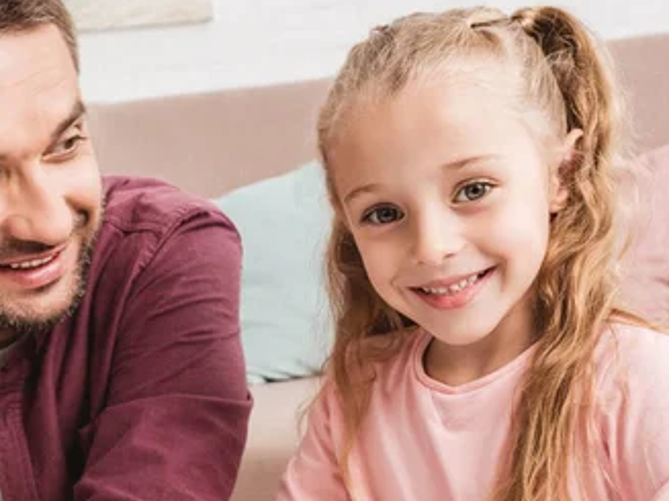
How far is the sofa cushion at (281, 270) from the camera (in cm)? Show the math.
Opposite edges: (269, 179), (305, 377)
Physical span ≈ 35.5 cm
Span in pixels = √((305 - 269)² + (377 - 179)²) = 201 px
Focal length ≈ 1330 px
Distance = focal length · physical span / span in pixels = 1330 · 35.5 / 201 = 234.9 cm
